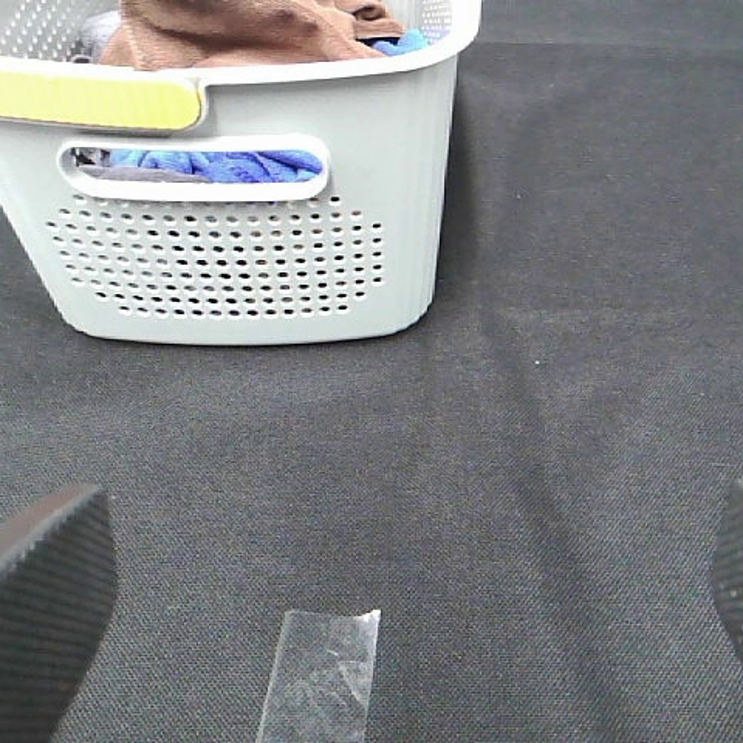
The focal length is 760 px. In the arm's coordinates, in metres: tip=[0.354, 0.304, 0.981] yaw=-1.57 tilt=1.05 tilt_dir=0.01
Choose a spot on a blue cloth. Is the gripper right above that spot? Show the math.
Blue cloth: pixel (287, 166)
Spot straight below the gripper: below the picture
Error right in the picture ≈ -0.066 m
Error up in the picture ≈ 0.277 m
Picture right, in the arm's axes = (cos(yaw), sin(yaw)) = (cos(-1.57), sin(-1.57)) = (0.001, -1.000)
Picture up, in the arm's axes = (-sin(yaw), cos(yaw)) = (1.000, 0.001)
Move = error right × picture right + error up × picture up = -0.066 × (0.001, -1.000) + 0.277 × (1.000, 0.001) = (0.277, 0.066) m
Goal = tip + move = (0.354, 0.304) + (0.277, 0.066) = (0.631, 0.370) m
Length of the move = √(0.277² + 0.066²) = 0.285 m
Lined up (within 0.02 m)? 0.285 ≥ 0.02, so no
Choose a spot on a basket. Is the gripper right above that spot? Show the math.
Basket: pixel (328, 256)
Spot straight below the gripper: below the picture
Error right in the picture ≈ -0.043 m
Error up in the picture ≈ 0.241 m
Picture right, in the arm's axes = (cos(yaw), sin(yaw)) = (cos(-1.57), sin(-1.57)) = (0.001, -1.000)
Picture up, in the arm's axes = (-sin(yaw), cos(yaw)) = (1.000, 0.001)
Move = error right × picture right + error up × picture up = -0.043 × (0.001, -1.000) + 0.241 × (1.000, 0.001) = (0.241, 0.043) m
Goal = tip + move = (0.354, 0.304) + (0.241, 0.043) = (0.595, 0.347) m
Length of the move = √(0.241² + 0.043²) = 0.245 m
Lined up (within 0.02 m)? 0.245 ≥ 0.02, so no
